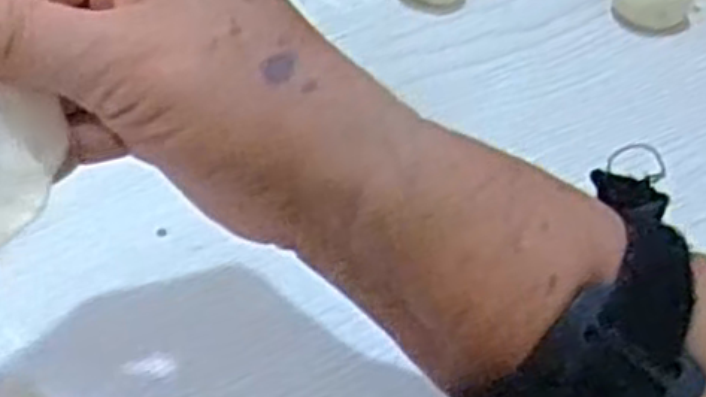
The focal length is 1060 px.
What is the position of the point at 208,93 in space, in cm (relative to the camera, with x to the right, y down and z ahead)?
(-3.5, -2.5, 25.3)

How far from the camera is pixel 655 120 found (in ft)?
1.456

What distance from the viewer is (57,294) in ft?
1.211

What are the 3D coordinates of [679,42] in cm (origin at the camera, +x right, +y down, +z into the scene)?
(14.4, -6.9, 47.3)

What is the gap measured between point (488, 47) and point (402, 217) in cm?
22.5

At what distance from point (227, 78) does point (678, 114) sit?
0.828ft

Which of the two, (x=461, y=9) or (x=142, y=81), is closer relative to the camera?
(x=142, y=81)

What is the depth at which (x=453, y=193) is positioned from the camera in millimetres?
260

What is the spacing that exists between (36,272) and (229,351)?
3.04 inches

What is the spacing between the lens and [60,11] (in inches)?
10.04

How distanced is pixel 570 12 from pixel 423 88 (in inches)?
3.26

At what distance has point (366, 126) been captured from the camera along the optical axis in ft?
0.847

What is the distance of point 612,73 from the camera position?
0.457 m

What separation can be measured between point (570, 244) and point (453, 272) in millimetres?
30

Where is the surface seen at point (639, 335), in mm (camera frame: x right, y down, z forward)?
(68, 32, 257)

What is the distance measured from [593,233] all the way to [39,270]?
20.3 cm

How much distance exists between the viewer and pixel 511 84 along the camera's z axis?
1.490ft

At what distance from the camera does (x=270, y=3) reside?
0.268 m

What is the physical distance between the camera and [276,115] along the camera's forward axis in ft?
0.836
